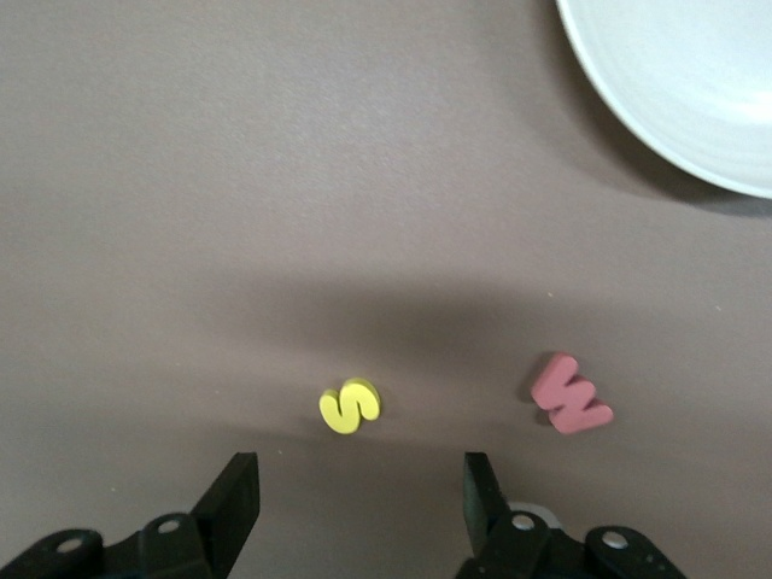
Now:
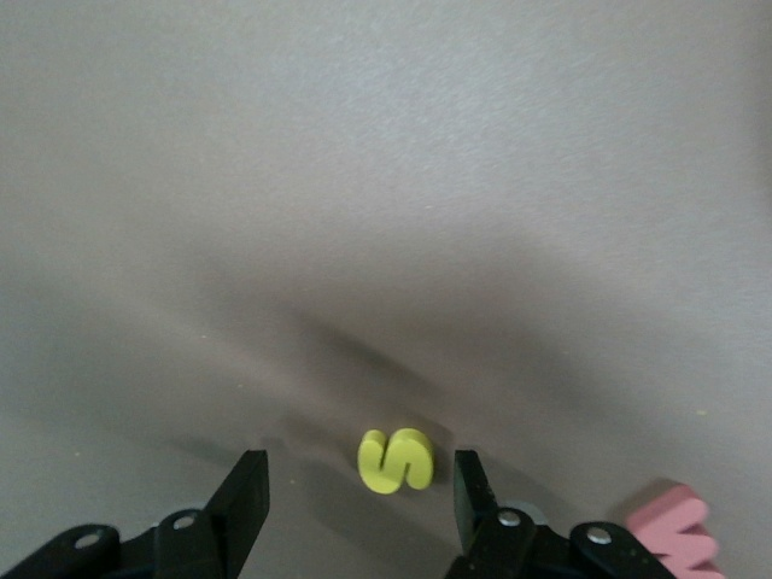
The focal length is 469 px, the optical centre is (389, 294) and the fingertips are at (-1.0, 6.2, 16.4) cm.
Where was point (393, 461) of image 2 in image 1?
[347, 404]
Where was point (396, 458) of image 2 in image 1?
[348, 401]
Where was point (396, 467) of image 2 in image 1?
[351, 410]
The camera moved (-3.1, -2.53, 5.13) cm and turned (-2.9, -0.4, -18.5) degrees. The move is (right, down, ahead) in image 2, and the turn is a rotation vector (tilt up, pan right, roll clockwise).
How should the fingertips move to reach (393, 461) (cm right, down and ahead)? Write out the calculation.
Match in image 1: (347, 404)
Lens distortion: small
With the camera's turn undone = (347, 404) rotated by (2.9, 0.4, 18.5) degrees = (322, 361)
Parallax in y = 361 - 461 = -100 px
Pixels from centre = 361 - 294 = 67 px
Depth = (focal length · move down - pixels from centre · move ahead) / parallax = (469 · (-2.53) - 67 · 5.13) / (-100) = (-1186.57 - 343.71) / (-100) = -1530.28 / (-100) = 15.3 cm
Right of the camera = (x - centre x) · depth / focal length = (393 - 389) · 15.3 / 469 = 0.1 cm
Down from the camera = (y - centre y) · depth / focal length = (461 - 294) · 15.3 / 469 = 5.4 cm
From the fingertips = (right, down, depth) - fingertips = (0.1, 5.4, 15.3) - (-1.0, 6.2, 16.4) = (1.1, -0.8, -1.1) cm
Between the fingers? yes
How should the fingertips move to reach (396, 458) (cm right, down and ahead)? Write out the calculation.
Match in image 1: (348, 401)
Lens distortion: small
With the camera's turn undone = (348, 401) rotated by (2.9, 0.4, 18.5) degrees = (324, 359)
Parallax in y = 359 - 458 = -99 px
Pixels from centre = 359 - 294 = 65 px
Depth = (focal length · move down - pixels from centre · move ahead) / parallax = (469 · (-2.53) - 65 · 5.13) / (-99) = (-1186.57 - 333.45) / (-99) = -1520.02 / (-99) = 15.4 cm
Right of the camera = (x - centre x) · depth / focal length = (396 - 389) · 15.4 / 469 = 0.2 cm
Down from the camera = (y - centre y) · depth / focal length = (458 - 294) · 15.4 / 469 = 5.4 cm
From the fingertips = (right, down, depth) - fingertips = (0.2, 5.4, 15.4) - (-1.0, 6.2, 16.4) = (1.2, -0.8, -1.0) cm
Between the fingers? yes
